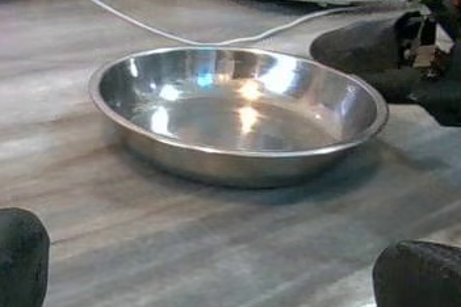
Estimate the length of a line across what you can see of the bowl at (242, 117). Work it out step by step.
Actual size: about 13.2 cm
Endpoints: (103, 112), (384, 123)
Size in pixels = sqrt((384 - 103)^2 + (123 - 112)^2) = 281 px
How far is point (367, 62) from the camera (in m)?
0.303
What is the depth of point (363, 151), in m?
0.291
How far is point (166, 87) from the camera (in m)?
0.331
